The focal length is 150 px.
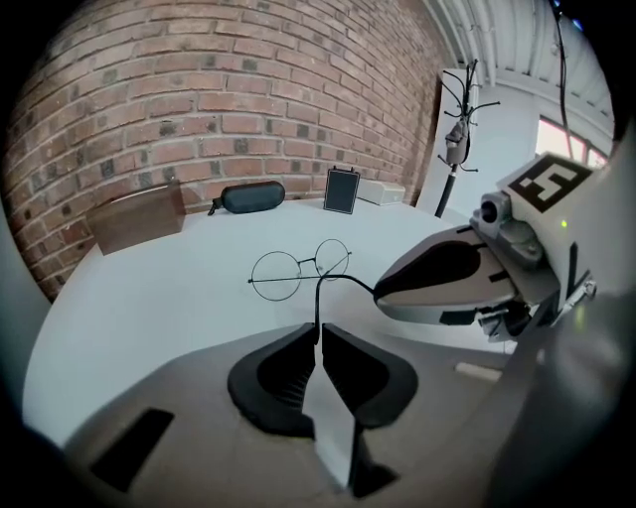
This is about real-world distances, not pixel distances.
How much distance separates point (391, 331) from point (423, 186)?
1.395 metres

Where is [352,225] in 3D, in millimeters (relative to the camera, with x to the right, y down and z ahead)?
(84, -63, 363)

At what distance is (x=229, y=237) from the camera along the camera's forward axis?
0.255 metres

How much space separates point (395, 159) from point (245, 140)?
0.826 meters

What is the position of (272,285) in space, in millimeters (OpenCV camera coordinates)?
(-56, 42, 178)

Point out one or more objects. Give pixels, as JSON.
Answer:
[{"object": "glasses", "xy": [316, 263]}]

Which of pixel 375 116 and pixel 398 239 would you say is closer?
pixel 398 239

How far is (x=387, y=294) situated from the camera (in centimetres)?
11.6

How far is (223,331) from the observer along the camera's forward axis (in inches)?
4.69

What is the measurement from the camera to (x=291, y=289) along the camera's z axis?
17.7 centimetres

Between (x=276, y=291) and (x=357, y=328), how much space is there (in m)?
0.100

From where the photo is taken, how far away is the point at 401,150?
30.01 inches

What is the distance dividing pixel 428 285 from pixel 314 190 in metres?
0.536

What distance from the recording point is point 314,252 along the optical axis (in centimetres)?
24.8

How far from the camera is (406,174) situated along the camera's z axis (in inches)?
36.63

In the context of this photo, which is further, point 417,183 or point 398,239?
point 417,183

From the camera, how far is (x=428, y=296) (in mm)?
89

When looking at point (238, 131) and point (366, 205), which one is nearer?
point (238, 131)
